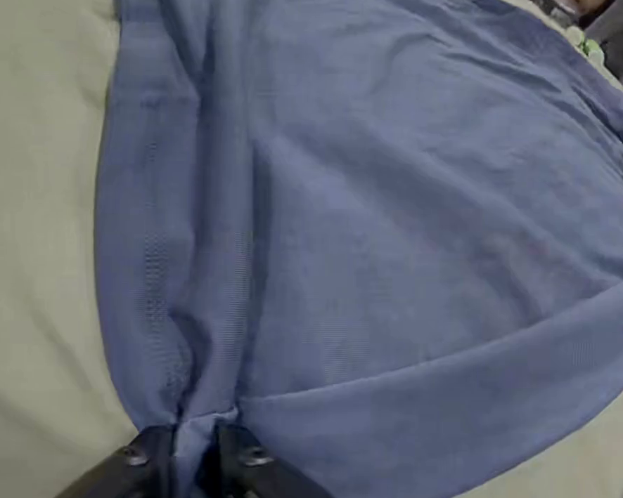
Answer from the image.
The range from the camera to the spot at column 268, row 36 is 21.5 cm.
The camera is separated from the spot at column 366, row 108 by 22.7 cm.
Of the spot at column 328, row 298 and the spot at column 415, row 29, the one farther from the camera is the spot at column 415, row 29.
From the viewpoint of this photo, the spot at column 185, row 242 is 15.0 cm away.
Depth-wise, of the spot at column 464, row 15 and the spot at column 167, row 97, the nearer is the spot at column 167, row 97.
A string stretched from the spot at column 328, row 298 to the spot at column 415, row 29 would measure 25.6 cm.
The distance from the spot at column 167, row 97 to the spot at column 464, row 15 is 35.7 cm.
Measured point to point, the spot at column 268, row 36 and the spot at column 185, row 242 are 14.1 cm apart.
